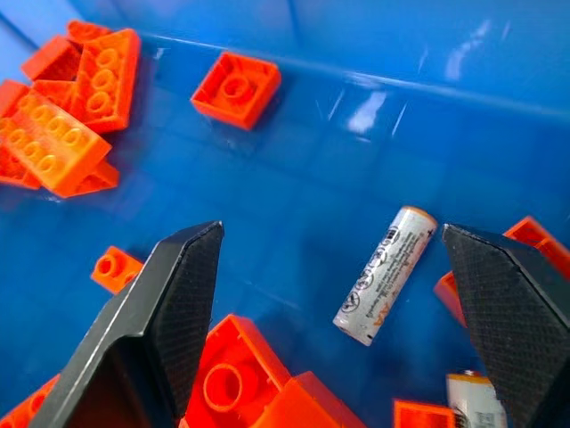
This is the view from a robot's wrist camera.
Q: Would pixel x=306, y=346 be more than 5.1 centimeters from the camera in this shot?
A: Yes
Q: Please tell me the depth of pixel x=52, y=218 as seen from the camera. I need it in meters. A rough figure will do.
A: 0.17 meters
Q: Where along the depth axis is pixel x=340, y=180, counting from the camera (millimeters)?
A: 133 millimeters
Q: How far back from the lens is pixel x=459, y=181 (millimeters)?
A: 120 millimeters
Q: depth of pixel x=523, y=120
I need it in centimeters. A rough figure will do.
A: 12 centimeters
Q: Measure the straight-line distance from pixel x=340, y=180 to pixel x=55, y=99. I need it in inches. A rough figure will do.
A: 6 inches
